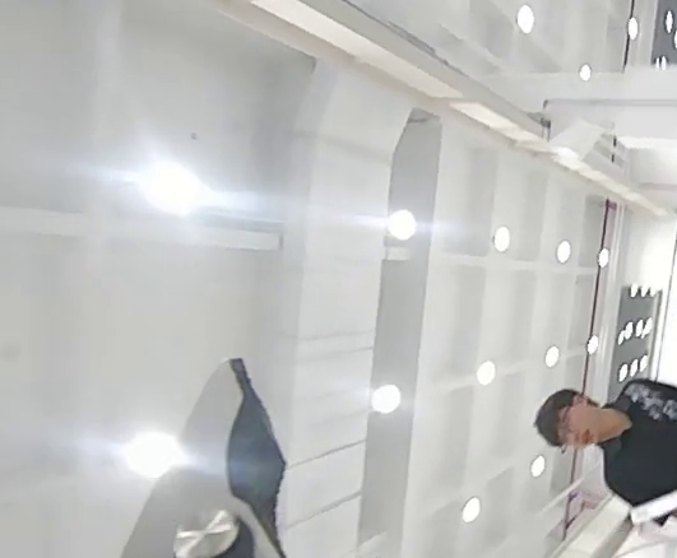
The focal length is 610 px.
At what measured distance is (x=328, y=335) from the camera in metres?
4.163

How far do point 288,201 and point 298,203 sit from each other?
6.1 cm

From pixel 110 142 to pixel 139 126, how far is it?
166 millimetres

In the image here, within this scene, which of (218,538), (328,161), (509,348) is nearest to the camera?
(218,538)

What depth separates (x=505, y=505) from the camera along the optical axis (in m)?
5.737

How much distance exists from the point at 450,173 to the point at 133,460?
2.943 metres

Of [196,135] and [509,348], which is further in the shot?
[509,348]

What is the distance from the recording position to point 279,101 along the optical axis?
3.806 m

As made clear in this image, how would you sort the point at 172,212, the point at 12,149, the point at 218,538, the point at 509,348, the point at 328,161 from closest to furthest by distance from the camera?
the point at 218,538, the point at 12,149, the point at 172,212, the point at 328,161, the point at 509,348

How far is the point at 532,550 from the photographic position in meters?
5.678

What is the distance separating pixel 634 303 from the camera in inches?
228.97

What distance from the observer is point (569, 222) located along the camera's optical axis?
5.939 metres

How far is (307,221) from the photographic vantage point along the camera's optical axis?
3.962 m

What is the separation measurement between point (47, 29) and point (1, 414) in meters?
1.696

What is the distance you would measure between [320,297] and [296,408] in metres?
0.728

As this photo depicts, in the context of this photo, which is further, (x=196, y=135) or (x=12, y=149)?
(x=196, y=135)

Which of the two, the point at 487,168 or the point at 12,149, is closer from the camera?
the point at 12,149

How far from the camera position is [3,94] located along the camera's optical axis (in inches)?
116.24

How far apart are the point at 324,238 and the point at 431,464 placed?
84.47 inches

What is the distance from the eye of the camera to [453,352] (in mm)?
4965

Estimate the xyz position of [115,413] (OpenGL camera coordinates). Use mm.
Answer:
(-1107, -683, -3447)

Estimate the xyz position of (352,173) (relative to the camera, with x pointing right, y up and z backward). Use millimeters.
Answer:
(119, 692, -4117)

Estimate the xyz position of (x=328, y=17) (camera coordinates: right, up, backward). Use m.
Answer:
(-0.031, 1.378, -3.393)
